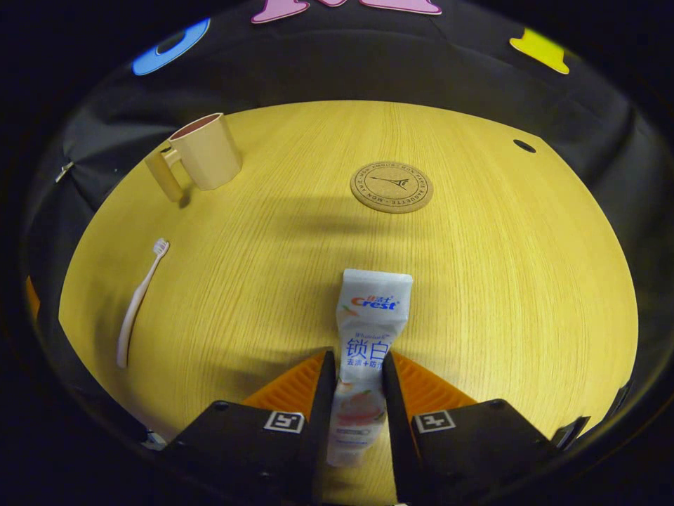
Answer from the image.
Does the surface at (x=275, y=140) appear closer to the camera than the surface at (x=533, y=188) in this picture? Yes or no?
No
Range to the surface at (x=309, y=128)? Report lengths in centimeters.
Roughly 35.4 centimetres
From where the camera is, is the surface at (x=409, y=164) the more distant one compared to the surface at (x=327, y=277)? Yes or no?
Yes
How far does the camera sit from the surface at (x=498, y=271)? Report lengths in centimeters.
Roughly 17.9 centimetres
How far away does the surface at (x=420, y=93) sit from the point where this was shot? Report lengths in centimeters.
Roughly 37.5 centimetres
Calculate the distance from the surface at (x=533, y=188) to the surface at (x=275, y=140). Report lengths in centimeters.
Roughly 43.9 centimetres
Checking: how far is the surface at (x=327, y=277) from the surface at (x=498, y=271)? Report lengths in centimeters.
Roughly 16.4 centimetres
